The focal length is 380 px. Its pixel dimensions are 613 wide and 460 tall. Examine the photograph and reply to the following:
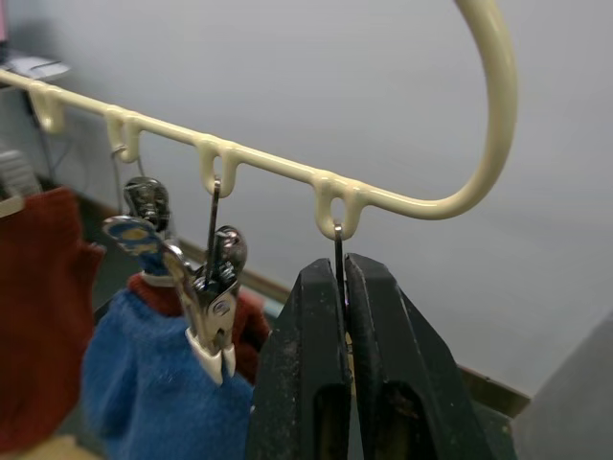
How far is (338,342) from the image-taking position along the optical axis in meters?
0.067

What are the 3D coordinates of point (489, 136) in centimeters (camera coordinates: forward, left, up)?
(9.2, -4.6, 2.3)

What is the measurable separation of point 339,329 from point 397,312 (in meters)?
0.012

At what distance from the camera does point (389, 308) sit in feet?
0.243

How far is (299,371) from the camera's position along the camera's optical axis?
0.063 meters

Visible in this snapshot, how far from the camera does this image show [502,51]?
3.02 inches

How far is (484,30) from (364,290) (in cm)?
5.9

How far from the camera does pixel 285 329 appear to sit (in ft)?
0.244

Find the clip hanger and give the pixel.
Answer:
(498, 86)

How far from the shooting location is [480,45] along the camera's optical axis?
0.079 metres

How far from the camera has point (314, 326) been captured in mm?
69

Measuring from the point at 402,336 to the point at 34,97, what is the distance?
18.5cm

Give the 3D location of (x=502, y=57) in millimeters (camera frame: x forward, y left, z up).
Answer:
(77, -41, 36)

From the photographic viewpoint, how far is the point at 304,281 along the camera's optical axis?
0.082m
